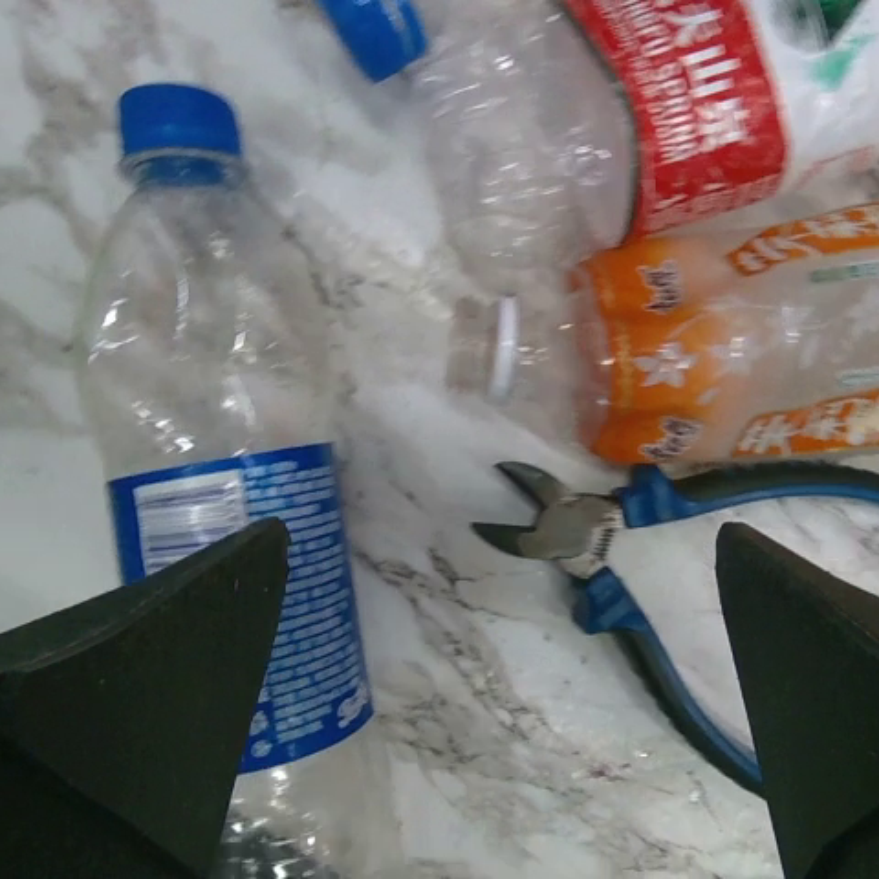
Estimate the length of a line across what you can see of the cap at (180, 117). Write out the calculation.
Real size ≈ 1.6 cm
Edge pixels: (180, 85), (180, 149)
Size in pixels = 149 - 85 = 64 px
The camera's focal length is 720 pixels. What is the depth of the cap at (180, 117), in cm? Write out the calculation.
Distance = focal length × real size / size in pixels = 720 × 1.6 / 64 = 18.0 cm
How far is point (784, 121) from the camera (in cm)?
18.9
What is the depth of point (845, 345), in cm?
19.8
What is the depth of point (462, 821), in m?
0.24
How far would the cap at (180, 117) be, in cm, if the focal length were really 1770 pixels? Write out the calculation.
Distance = focal length × real size / size in pixels = 1770 × 1.6 / 64 = 44.2 cm
